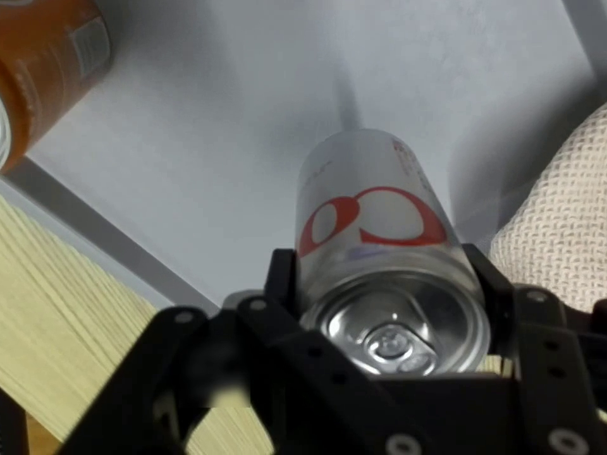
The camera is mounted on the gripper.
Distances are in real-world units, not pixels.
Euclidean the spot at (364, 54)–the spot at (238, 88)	6.6 centimetres.
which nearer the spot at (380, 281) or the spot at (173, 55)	The spot at (380, 281).
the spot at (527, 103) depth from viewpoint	25.1 centimetres.
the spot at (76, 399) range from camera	38.6 centimetres.
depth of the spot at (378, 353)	13.6 centimetres.
